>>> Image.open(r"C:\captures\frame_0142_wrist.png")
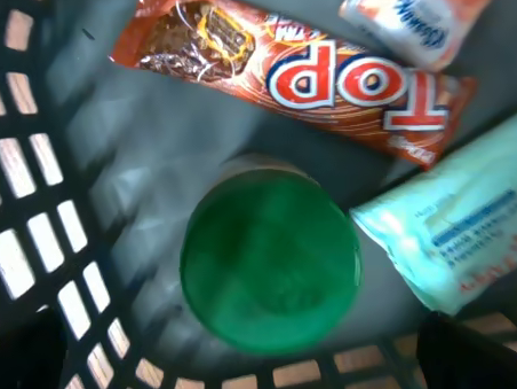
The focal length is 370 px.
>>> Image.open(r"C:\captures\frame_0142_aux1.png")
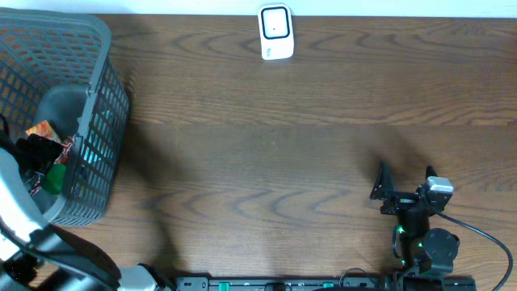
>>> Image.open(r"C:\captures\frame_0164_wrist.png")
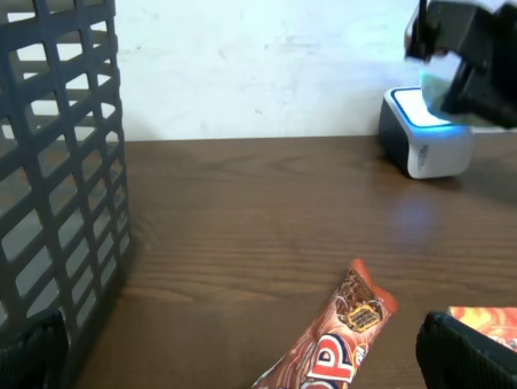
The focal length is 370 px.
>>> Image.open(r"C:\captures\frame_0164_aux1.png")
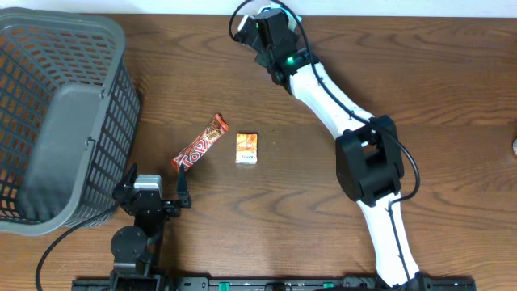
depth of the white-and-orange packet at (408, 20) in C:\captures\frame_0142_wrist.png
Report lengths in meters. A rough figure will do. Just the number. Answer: 0.17
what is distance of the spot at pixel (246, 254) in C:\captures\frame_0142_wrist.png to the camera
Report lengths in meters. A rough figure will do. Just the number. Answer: 0.13
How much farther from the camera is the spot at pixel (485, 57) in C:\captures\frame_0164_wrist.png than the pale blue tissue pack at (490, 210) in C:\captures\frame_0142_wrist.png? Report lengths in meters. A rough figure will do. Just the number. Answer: 0.13
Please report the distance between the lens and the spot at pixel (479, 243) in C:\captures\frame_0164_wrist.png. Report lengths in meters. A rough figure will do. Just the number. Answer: 0.38
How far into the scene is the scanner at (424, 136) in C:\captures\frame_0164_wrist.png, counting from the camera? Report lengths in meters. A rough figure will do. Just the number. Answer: 0.46
